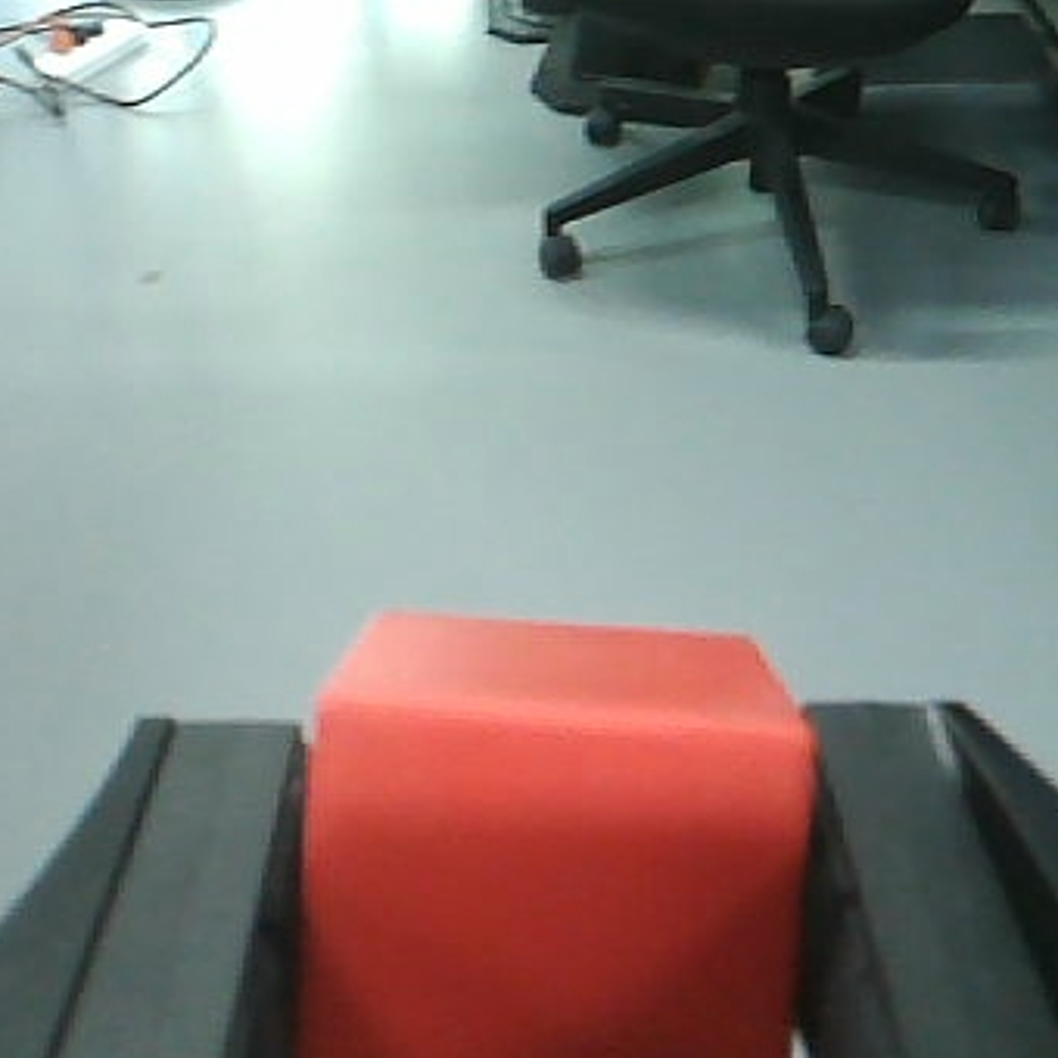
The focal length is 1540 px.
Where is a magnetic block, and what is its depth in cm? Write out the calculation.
Location: (555, 816)
Edges: (305, 896), (799, 922)
Apparent size = √((799 - 305)² + (922 - 896)²) = 495 px
Actual size ≈ 3.0 cm
Distance from the camera = focal length × actual size / apparent size = 1540 × 3.0 / 495 = 9.3 cm
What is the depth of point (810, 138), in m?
2.043
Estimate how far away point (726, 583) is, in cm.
151.4
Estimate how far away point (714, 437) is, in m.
1.706
